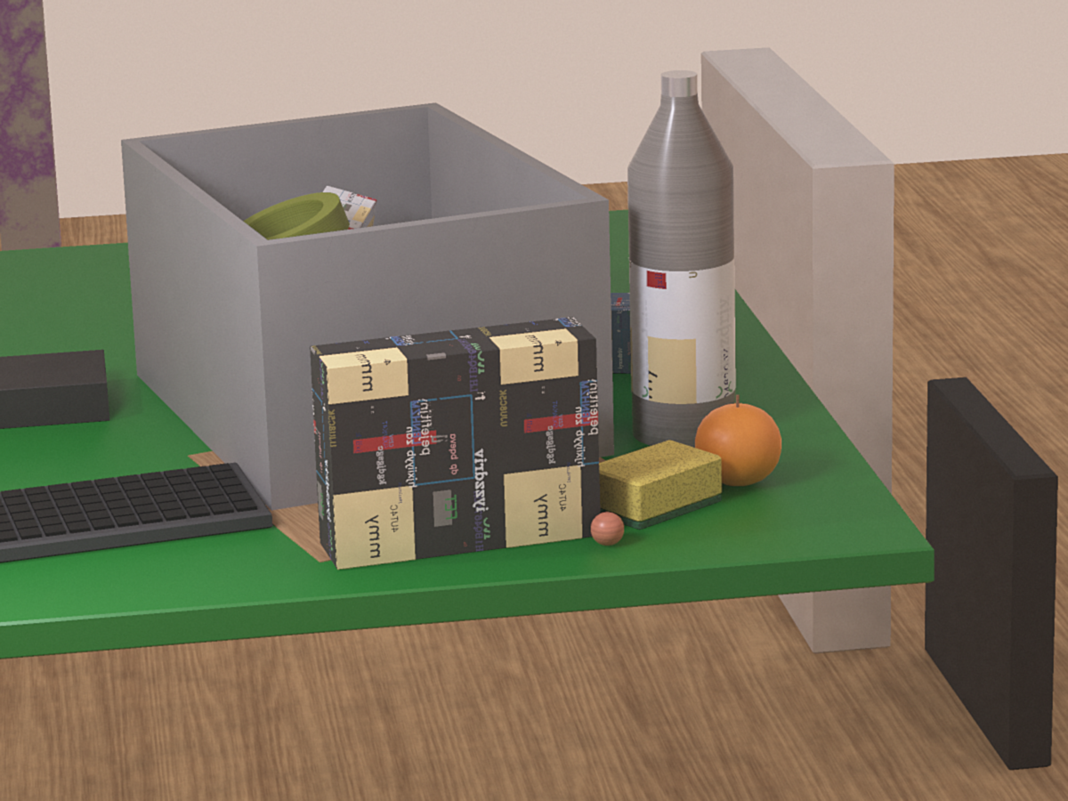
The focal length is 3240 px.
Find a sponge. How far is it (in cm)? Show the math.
Pixel: (659, 483)
Edges: (600, 502), (720, 463)
Size in the image = sqrt((720 - 600)**2 + (502 - 463)**2) = 126 px
Real size ~ 10.3 cm
Depth = focal length * real size / size in the image = 3240 * 10.3 / 126 = 264.9 cm
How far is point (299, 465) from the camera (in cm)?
259.9
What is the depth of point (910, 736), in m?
4.432
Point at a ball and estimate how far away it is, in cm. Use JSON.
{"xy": [607, 529], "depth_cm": 249.1}
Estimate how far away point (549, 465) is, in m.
2.494
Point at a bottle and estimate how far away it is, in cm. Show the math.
Pixel: (680, 269)
Edges: (678, 70), (685, 444)
Size in the image = sqrt((685 - 678)**2 + (444 - 70)**2) = 374 px
Real size ~ 31.3 cm
Depth = focal length * real size / size in the image = 3240 * 31.3 / 374 = 271.2 cm
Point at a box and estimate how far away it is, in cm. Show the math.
Pixel: (456, 441)
Edges: (316, 458), (597, 427)
Size in the image = sqrt((597 - 316)**2 + (458 - 427)**2) = 283 px
Real size ~ 21.8 cm
Depth = focal length * real size / size in the image = 3240 * 21.8 / 283 = 249.6 cm
